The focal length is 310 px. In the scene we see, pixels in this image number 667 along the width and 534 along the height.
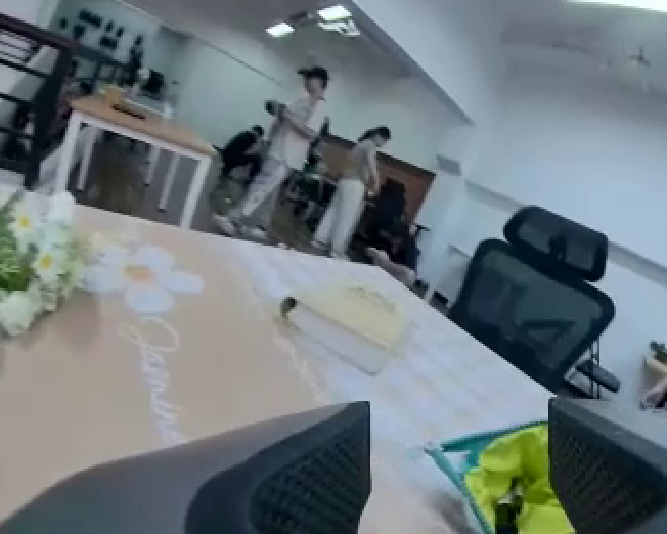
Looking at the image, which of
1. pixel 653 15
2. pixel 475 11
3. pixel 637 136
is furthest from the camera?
pixel 475 11

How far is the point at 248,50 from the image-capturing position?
4795 millimetres

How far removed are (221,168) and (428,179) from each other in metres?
3.477

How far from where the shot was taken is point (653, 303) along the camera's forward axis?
1.772 metres

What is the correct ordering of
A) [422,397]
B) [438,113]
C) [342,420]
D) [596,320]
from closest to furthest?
[342,420], [422,397], [596,320], [438,113]

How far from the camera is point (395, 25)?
2415mm

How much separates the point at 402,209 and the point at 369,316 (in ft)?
11.726

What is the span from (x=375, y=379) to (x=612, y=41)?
3739 millimetres

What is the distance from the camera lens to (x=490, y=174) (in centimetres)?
323.7

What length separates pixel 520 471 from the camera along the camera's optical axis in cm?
15.8

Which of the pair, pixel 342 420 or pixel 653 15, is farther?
pixel 653 15

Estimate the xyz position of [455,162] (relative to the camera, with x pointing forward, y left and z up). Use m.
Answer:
(3.562, -1.469, 1.347)

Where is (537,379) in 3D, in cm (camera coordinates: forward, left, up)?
(79.0, -60.9, -37.4)

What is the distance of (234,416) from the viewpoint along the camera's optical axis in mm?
281

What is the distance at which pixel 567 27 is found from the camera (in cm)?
205.6

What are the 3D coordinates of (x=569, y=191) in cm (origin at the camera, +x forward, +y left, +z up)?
(247.8, -237.8, 81.1)

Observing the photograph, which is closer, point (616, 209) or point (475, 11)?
point (616, 209)

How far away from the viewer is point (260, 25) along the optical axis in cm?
463.5

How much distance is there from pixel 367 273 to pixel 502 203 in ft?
9.739

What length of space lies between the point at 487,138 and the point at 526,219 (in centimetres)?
309.9

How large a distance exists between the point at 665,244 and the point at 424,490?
3.218 m

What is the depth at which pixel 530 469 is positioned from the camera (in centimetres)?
15.5
